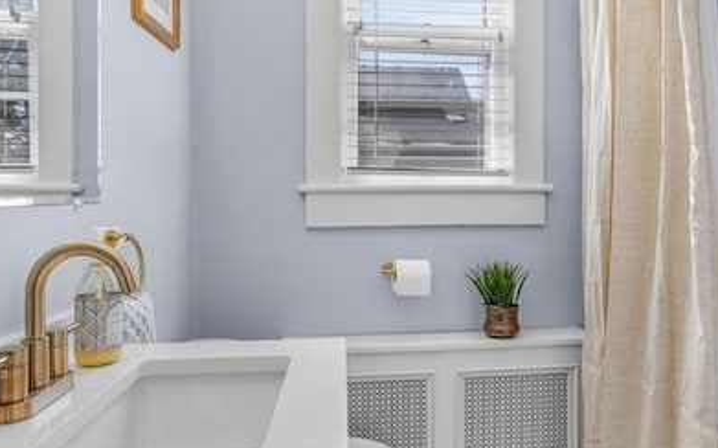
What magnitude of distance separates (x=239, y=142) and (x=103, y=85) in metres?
0.73

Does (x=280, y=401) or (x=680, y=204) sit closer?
(x=280, y=401)

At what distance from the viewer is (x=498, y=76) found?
1.93 metres

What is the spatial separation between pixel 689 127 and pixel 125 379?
1147mm

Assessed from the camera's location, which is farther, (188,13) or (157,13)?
(188,13)

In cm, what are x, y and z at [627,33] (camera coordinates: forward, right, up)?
(136, 68, 48)

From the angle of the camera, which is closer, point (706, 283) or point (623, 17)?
point (706, 283)

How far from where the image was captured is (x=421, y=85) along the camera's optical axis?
6.33 feet

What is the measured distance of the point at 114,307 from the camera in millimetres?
986

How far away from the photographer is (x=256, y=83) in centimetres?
189

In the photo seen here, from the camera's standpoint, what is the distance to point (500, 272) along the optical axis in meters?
1.81

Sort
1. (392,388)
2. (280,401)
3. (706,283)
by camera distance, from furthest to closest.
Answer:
(392,388) → (706,283) → (280,401)

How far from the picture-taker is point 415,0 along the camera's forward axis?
191cm

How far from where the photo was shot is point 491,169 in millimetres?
1936

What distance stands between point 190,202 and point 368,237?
22.6 inches

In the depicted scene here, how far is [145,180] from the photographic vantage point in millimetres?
1464

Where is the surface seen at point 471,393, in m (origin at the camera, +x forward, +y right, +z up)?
(1.75, 0.35, -0.52)

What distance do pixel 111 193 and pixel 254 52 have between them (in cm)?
82

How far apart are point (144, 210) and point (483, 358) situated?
1.06 meters

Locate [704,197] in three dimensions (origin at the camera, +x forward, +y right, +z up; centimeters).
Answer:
(108, 69, 5)

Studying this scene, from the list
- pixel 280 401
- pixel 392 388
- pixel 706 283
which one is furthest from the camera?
pixel 392 388

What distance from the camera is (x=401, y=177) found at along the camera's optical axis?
1.93 meters

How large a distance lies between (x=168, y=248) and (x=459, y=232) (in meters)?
0.91
